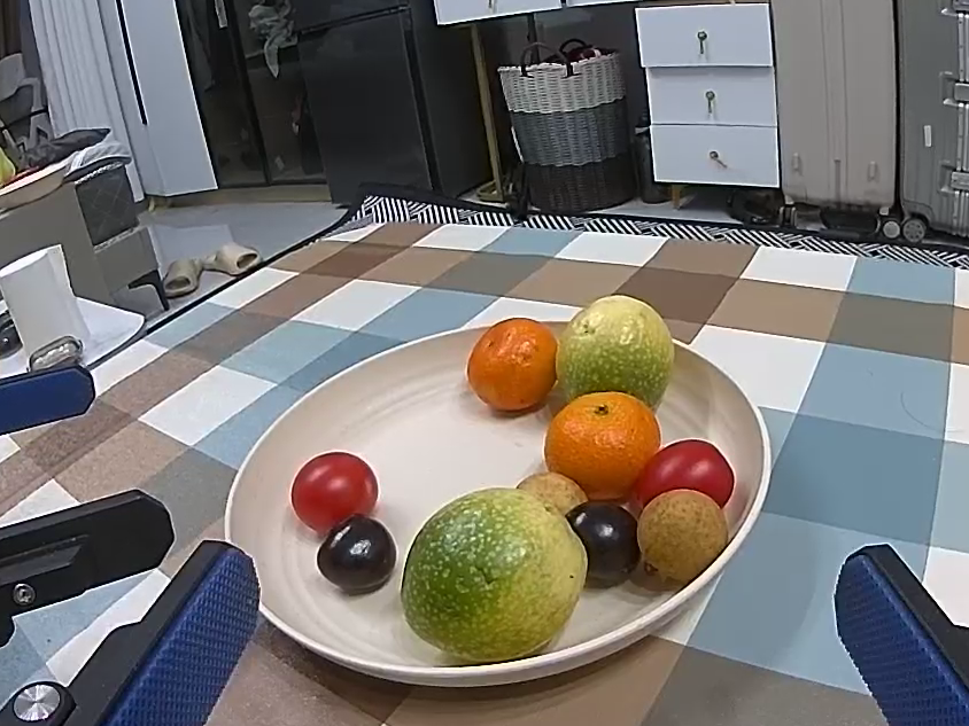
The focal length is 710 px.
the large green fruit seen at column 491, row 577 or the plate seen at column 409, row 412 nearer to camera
the large green fruit
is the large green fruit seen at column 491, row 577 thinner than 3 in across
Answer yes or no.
yes
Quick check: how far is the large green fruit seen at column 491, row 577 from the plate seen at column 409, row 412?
about 6.3 in
